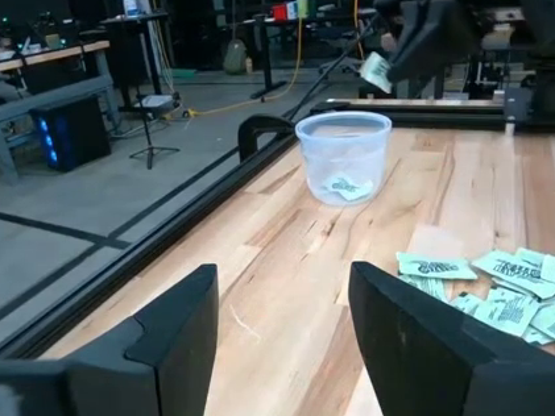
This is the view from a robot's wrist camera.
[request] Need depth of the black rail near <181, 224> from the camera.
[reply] about 46 centimeters
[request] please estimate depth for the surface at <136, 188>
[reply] about 266 centimeters
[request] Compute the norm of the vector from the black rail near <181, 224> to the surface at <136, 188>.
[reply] about 234 centimeters
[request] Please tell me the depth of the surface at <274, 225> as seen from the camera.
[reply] about 46 centimeters
